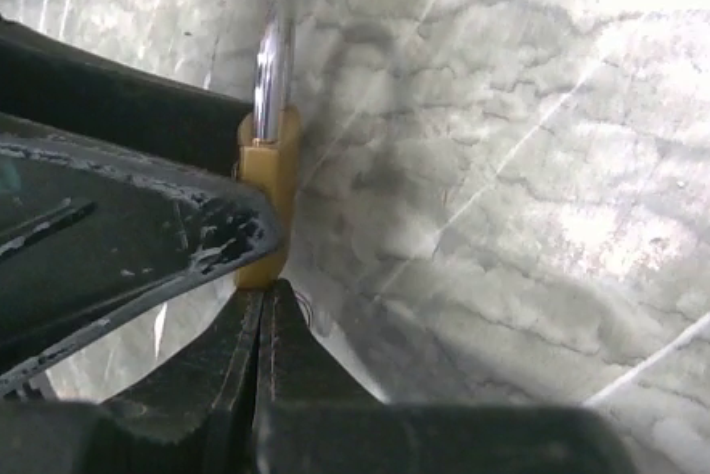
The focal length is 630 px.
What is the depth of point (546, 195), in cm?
10.8
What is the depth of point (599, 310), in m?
0.101
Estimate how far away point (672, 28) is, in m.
0.090
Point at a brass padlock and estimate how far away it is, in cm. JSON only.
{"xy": [269, 134], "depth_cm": 12.1}
